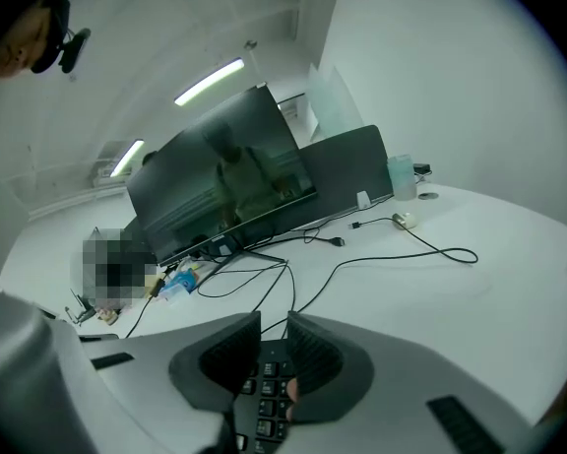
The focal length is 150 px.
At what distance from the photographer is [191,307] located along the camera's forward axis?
31.1 centimetres

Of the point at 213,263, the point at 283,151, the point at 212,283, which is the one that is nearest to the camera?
the point at 283,151

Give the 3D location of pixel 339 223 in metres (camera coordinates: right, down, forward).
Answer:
(0.170, -0.013, 0.441)

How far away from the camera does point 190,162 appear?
0.37 m

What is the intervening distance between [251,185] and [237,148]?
0.11m

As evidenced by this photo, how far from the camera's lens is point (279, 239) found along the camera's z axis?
49.8 centimetres

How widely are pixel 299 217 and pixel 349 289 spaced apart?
31.9 cm

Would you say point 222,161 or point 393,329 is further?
point 222,161

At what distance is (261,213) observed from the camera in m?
0.38

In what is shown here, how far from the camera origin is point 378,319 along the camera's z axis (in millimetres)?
141

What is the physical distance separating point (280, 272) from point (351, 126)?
2.19 meters

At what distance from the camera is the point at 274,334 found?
17.8cm

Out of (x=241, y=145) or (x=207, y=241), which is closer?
(x=241, y=145)

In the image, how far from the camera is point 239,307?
0.841ft

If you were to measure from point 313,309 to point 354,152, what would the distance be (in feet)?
1.48

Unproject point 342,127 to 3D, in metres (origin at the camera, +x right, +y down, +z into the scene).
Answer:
(0.834, -1.412, 1.848)

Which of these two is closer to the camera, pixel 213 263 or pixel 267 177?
pixel 267 177

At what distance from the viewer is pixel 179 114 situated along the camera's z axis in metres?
2.25

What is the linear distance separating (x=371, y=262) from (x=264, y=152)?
0.34 meters

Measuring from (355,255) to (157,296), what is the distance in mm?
733

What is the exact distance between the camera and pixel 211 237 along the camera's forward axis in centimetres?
40.5

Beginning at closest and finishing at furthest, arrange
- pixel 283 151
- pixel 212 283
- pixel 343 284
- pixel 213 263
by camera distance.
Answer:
pixel 343 284
pixel 283 151
pixel 212 283
pixel 213 263

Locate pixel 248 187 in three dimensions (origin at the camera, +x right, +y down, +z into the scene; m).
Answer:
(-0.089, -0.103, 0.372)
